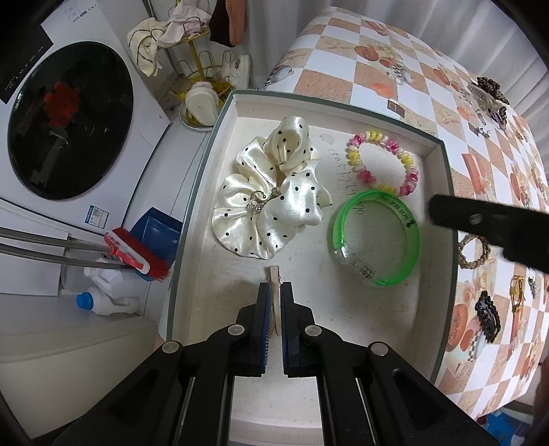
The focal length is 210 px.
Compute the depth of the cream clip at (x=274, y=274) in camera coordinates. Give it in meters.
~0.153 metres

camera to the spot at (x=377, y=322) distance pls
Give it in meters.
~0.149 metres

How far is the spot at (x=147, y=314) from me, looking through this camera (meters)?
~0.692 metres

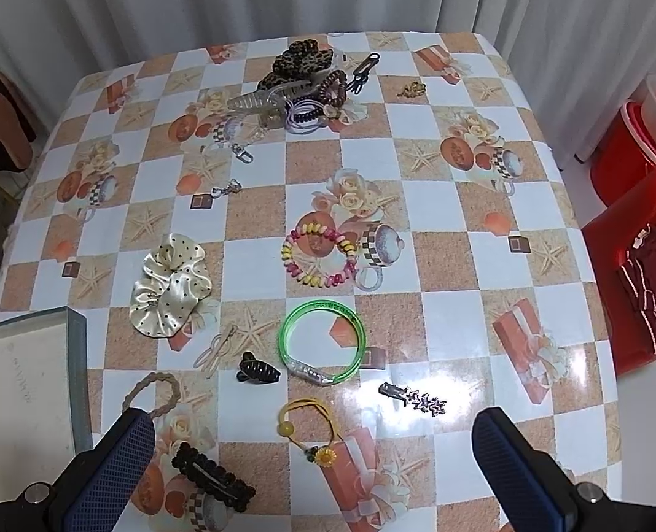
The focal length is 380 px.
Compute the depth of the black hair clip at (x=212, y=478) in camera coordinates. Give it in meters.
~0.281 metres

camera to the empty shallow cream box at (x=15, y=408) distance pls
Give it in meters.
~0.295 metres

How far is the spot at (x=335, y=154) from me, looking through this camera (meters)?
~0.430 metres

